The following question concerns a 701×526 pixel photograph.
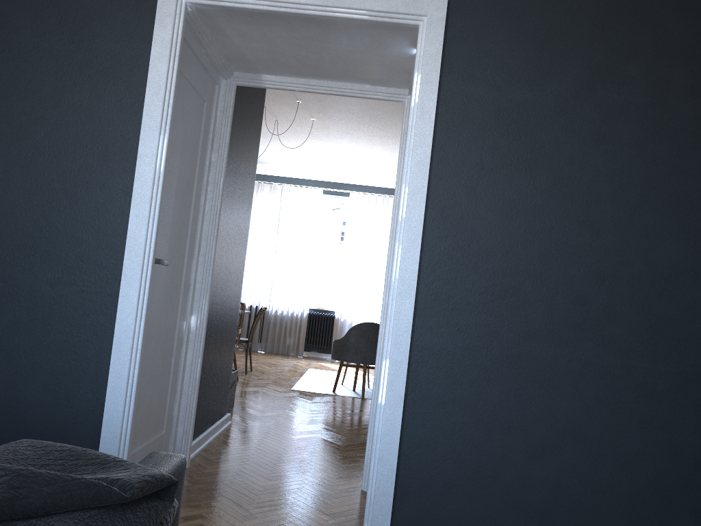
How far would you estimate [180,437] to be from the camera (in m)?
3.33

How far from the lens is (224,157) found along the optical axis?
11.3 feet

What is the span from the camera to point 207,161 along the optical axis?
11.0 ft

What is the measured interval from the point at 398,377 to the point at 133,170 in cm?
136

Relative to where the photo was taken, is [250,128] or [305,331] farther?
[305,331]

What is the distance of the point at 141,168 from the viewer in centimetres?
245

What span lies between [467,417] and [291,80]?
2097 mm

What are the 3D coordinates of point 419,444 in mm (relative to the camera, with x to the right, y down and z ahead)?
(271, 676, 2394)

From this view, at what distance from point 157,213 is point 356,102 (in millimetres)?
4017

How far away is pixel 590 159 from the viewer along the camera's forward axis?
2.42 meters

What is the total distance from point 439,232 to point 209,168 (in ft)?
5.04

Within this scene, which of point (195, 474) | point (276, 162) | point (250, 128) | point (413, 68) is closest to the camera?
point (413, 68)

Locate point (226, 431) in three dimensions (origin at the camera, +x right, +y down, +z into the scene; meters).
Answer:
(-0.88, 1.12, 4.30)

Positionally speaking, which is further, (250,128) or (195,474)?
(250,128)

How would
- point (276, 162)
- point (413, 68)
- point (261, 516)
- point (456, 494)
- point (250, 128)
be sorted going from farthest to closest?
1. point (276, 162)
2. point (250, 128)
3. point (413, 68)
4. point (261, 516)
5. point (456, 494)

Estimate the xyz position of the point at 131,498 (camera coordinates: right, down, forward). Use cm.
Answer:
(-42, 43, 115)

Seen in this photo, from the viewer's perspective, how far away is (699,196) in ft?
7.89

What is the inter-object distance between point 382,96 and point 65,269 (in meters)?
1.91

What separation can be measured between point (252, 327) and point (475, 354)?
202 inches

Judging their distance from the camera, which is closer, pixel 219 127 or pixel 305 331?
pixel 219 127

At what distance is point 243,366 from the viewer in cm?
793

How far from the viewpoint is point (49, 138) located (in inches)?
98.3

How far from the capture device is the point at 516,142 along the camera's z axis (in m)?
2.44
